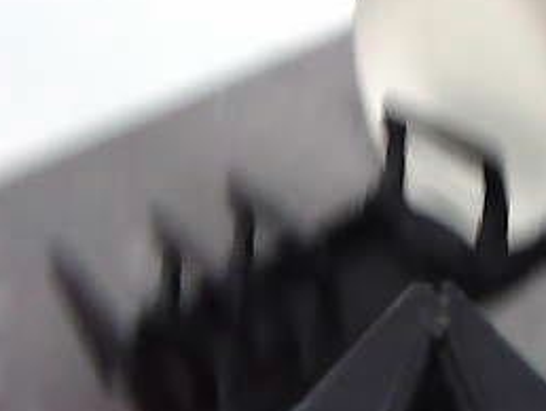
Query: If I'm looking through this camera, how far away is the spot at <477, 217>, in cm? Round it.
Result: 53 cm or so.
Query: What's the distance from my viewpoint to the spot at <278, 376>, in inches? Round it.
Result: The camera is 18 in from the spot at <278, 376>.
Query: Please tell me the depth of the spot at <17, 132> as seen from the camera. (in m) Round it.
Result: The depth is 0.81 m.
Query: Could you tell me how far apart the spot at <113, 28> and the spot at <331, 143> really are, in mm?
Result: Best guess: 224 mm.
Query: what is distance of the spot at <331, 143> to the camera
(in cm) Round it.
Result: 70 cm or so.
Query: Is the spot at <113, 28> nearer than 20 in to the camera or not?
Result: No
